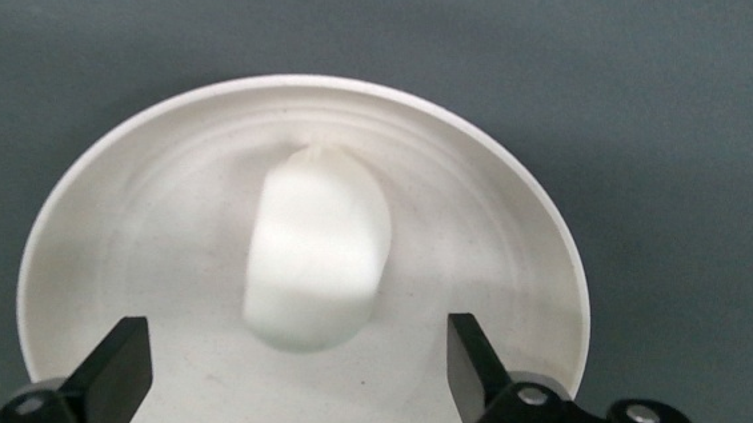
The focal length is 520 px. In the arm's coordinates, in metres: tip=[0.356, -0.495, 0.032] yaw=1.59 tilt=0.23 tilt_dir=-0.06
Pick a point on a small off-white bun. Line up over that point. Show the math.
Small off-white bun: pixel (316, 254)
Going straight down, the gripper lands at: (306, 301)
Gap right in the image: about 0.004 m
Gap up in the image: about 0.019 m
Image right, in the arm's axes = (cos(yaw), sin(yaw)) = (cos(1.59), sin(1.59)) = (-0.019, 1.000)
Image up, in the arm's axes = (-sin(yaw), cos(yaw)) = (-1.000, -0.019)
Move = gap right * image right + gap up * image up = 0.004 * (-0.019, 1.000) + 0.019 * (-1.000, -0.019) = (-0.019, 0.004) m
Target = tip + move = (0.356, -0.495) + (-0.019, 0.004) = (0.337, -0.491) m
Length of the move = sqrt((-0.019)^2 + 0.004^2) = 0.019 m
Lined up to begin with (within 0.02 m)? 0.019 < 0.02, so yes
